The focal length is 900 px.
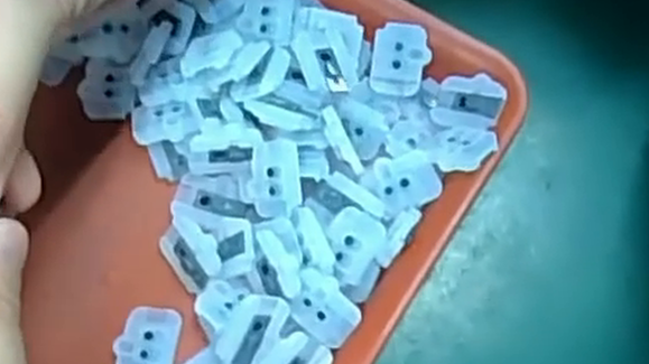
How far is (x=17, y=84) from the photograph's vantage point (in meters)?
0.183

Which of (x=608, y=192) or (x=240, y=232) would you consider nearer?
(x=240, y=232)

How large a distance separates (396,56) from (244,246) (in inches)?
3.02

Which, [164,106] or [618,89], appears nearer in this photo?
[164,106]

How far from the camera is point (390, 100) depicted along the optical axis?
0.281m

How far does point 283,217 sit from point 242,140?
26mm

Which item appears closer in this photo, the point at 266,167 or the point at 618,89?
the point at 266,167

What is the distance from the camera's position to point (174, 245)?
258mm

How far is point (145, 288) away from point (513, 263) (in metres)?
0.126

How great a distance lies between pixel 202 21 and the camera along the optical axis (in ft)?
0.909

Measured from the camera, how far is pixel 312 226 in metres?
0.254

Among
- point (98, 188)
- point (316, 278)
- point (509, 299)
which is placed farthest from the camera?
point (509, 299)

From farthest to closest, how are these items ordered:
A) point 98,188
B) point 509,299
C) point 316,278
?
point 509,299, point 98,188, point 316,278

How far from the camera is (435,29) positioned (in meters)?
0.278

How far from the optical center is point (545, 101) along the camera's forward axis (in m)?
0.315

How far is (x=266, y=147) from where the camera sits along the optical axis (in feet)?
0.839

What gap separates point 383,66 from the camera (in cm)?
27.9

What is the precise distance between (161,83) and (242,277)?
66 millimetres

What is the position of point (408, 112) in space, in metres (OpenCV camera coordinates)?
(0.026, -0.022, 0.281)

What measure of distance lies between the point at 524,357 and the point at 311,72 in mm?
116

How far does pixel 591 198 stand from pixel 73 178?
17.0 centimetres

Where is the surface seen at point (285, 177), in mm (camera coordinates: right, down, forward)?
(-11, -1, 251)

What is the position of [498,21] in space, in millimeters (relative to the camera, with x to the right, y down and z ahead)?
(60, -56, 318)
